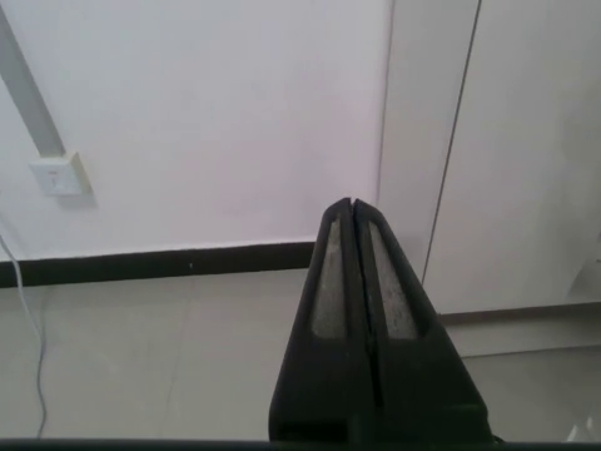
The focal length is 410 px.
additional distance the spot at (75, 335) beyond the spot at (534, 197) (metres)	0.220
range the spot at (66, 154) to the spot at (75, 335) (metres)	0.257
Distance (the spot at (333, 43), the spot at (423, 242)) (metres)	0.255
